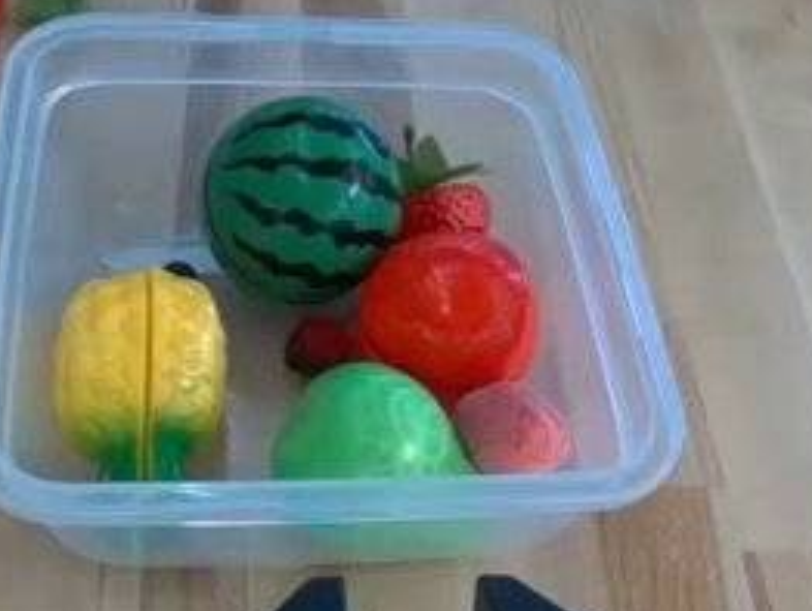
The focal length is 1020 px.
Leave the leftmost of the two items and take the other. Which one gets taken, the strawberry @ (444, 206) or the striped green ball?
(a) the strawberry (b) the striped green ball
(a)
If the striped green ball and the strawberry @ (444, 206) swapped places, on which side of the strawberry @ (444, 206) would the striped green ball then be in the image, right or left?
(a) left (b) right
(b)
